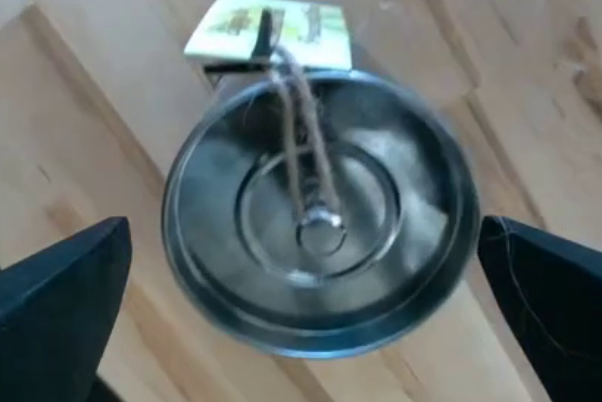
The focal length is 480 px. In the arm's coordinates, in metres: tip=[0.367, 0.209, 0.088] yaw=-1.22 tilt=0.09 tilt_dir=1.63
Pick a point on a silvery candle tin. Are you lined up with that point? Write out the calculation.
Silvery candle tin: at (318, 206)
Going straight down, the gripper lands at: (316, 228)
Offset right in the image ~ 0.000 m
Offset up in the image ~ 0.006 m
Image right, in the arm's axes = (cos(yaw), sin(yaw)) = (cos(-1.22), sin(-1.22)) = (0.344, -0.939)
Image up, in the arm's axes = (-sin(yaw), cos(yaw)) = (0.939, 0.344)
Move = offset right * image right + offset up * image up = 0.000 * (0.344, -0.939) + 0.006 * (0.939, 0.344) = (0.006, 0.002) m
New position = tip + move = (0.367, 0.209) + (0.006, 0.002) = (0.373, 0.211) m
Length of the move = sqrt(0.006**2 + 0.002**2) = 0.006 m
Lined up (within 0.02 m)? 0.006 < 0.02, so yes
